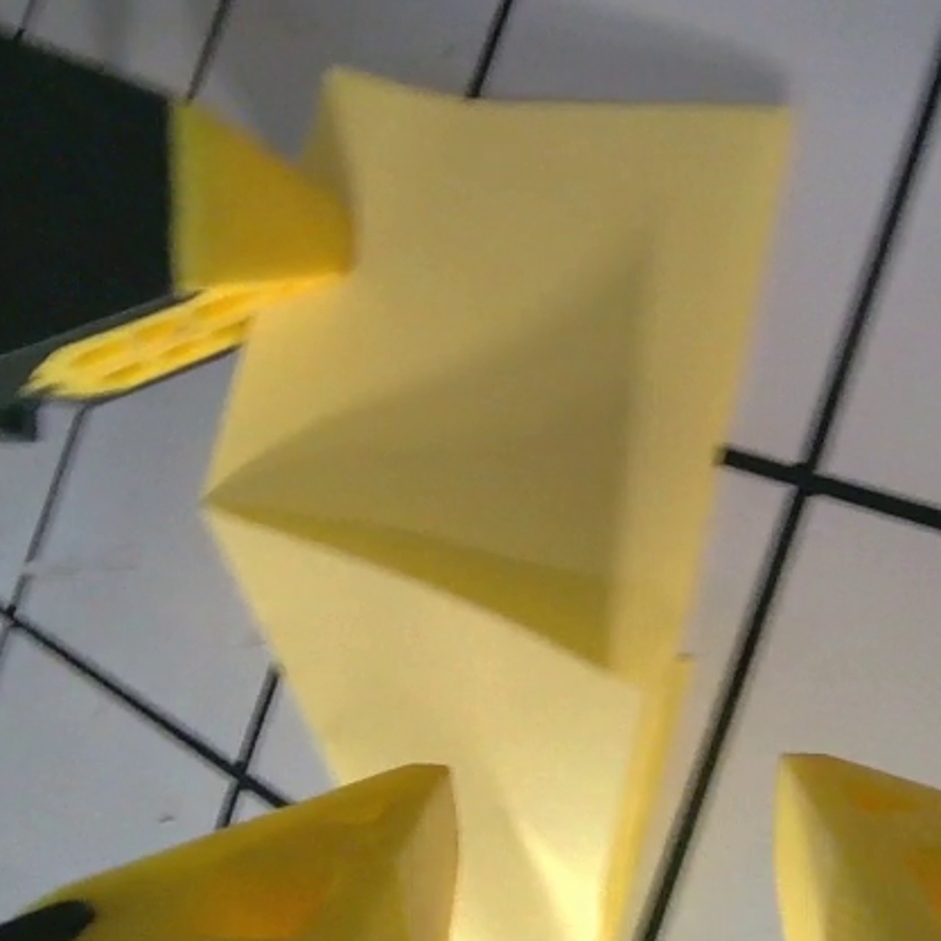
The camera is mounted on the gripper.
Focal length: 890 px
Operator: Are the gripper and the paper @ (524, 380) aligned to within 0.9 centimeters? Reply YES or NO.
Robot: NO
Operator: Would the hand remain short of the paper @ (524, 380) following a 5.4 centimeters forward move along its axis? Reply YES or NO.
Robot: YES
